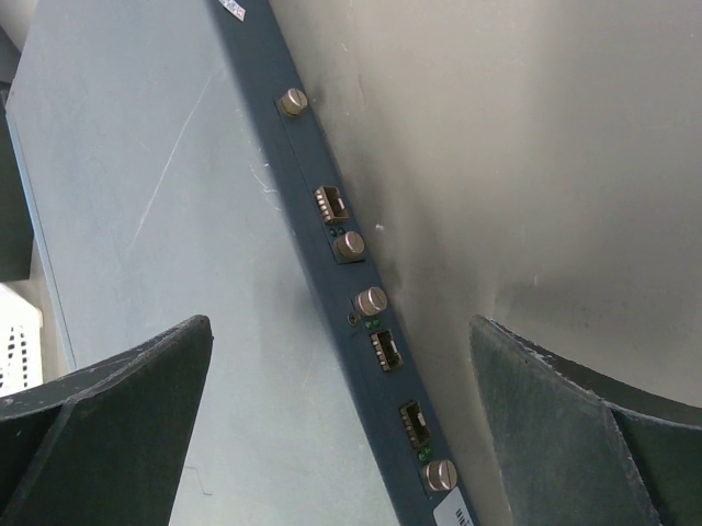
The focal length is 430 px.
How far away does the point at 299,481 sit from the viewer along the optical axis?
16.6 cm

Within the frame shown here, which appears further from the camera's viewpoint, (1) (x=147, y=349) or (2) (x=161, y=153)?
(2) (x=161, y=153)

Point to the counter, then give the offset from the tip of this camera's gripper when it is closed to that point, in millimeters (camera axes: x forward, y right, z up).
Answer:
(527, 164), offset (-7, 62, 54)

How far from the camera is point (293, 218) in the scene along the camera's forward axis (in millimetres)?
160

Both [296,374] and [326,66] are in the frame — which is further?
[326,66]

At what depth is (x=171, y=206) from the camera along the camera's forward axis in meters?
0.208

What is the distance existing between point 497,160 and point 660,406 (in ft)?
0.313

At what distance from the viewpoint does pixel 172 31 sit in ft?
0.629

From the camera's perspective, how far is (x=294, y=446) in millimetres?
166

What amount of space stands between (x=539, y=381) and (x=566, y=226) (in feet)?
0.202

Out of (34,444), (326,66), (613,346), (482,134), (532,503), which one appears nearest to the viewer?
(34,444)

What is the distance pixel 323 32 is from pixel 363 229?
0.300ft

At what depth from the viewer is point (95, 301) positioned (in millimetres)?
284

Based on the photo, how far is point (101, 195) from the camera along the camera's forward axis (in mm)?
262

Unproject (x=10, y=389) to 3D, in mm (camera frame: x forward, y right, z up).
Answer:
(492, -394, -143)

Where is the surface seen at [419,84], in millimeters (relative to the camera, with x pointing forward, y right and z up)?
(164, 26, 70)

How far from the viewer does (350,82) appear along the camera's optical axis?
18.5cm

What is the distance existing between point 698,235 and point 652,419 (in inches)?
3.00
